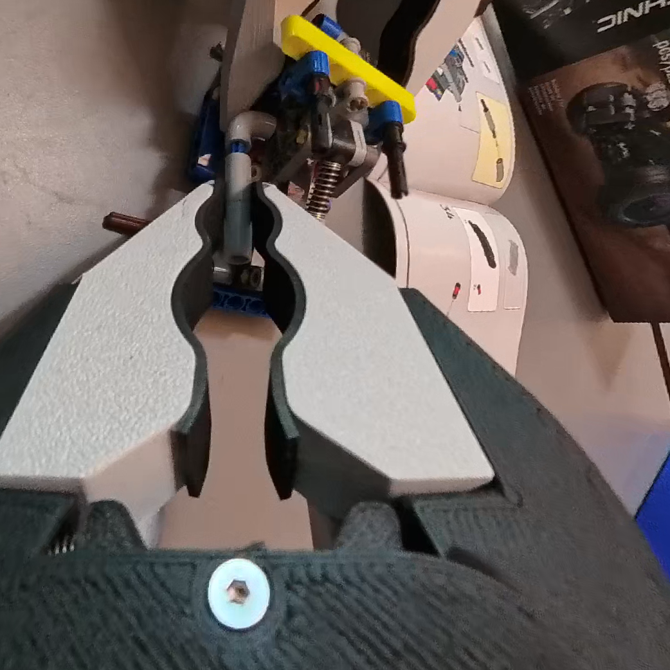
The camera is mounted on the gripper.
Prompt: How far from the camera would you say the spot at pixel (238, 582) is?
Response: 57 mm.

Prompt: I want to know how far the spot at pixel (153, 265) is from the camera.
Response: 94 mm.

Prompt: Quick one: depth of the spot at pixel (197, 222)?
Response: 106 mm.

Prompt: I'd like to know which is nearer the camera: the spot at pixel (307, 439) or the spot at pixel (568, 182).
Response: The spot at pixel (307, 439).

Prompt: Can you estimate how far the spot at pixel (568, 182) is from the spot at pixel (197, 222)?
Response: 330 mm.

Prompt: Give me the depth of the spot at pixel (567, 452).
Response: 78 mm.

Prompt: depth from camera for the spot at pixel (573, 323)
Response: 386 mm.

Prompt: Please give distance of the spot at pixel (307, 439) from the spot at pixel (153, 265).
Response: 45 mm.

